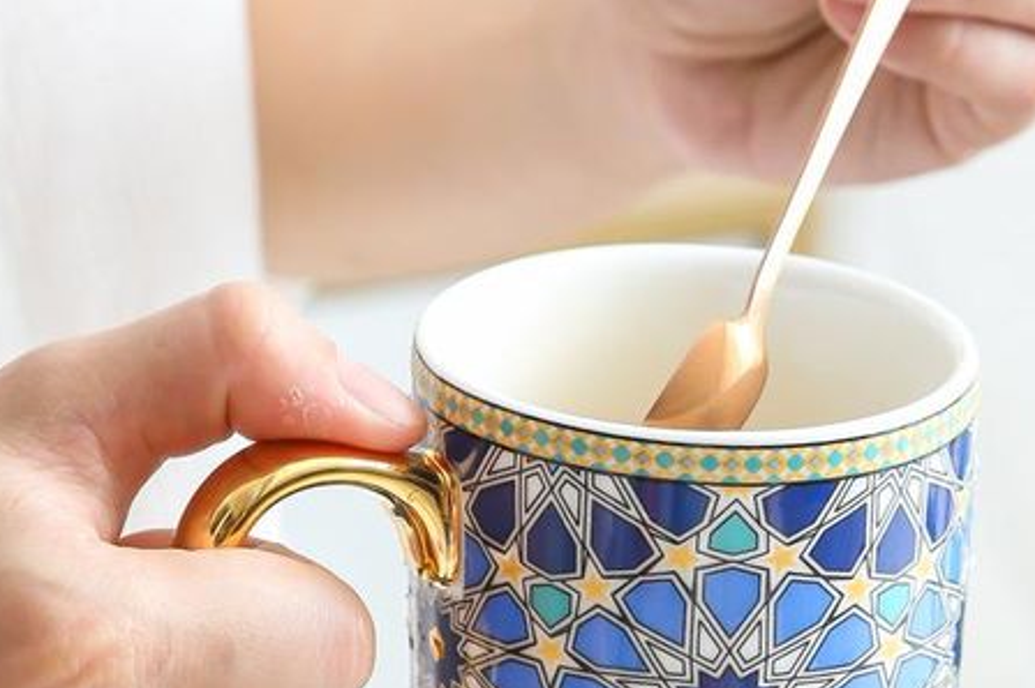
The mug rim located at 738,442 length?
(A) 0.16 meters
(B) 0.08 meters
(B) 0.08 meters
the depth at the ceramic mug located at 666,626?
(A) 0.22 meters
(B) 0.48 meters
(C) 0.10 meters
(B) 0.48 meters
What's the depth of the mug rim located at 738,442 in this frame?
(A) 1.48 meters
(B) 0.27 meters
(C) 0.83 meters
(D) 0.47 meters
(D) 0.47 meters
